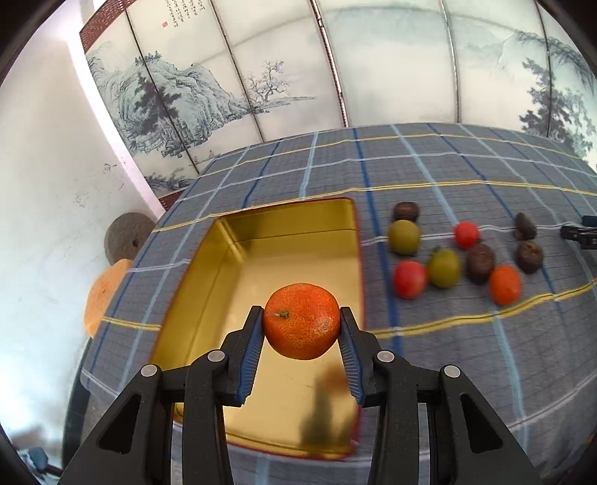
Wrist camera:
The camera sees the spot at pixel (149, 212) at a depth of 59.6 in.
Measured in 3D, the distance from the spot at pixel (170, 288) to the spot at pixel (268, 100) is 38.7 in.
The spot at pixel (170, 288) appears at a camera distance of 11.4 in.
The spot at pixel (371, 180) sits 13.3 in from the camera.
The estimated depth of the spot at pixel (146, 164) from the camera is 49.7 in.
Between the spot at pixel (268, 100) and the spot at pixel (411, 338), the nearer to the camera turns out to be the spot at pixel (411, 338).
